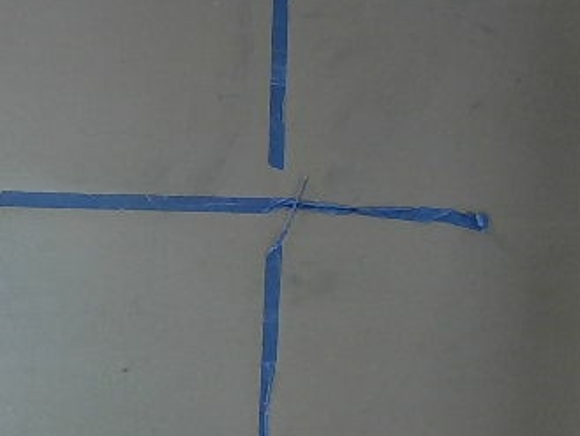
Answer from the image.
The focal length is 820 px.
### What's the range from the camera to the point at [420, 193]? [millimeters] Answer in JSON.
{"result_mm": 521}

### What's the range from the camera to the point at [265, 131]? [millimeters] Answer in JSON.
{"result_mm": 509}

### What's the range from the camera to the point at [41, 329]? [millimeters] Answer in JSON.
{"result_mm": 510}

### What's the range from the camera to the point at [157, 39]? [millimeters] Answer in JSON.
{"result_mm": 498}

### What's the range from the camera to the point at [57, 348]? [millimeters] Answer in JSON.
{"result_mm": 513}

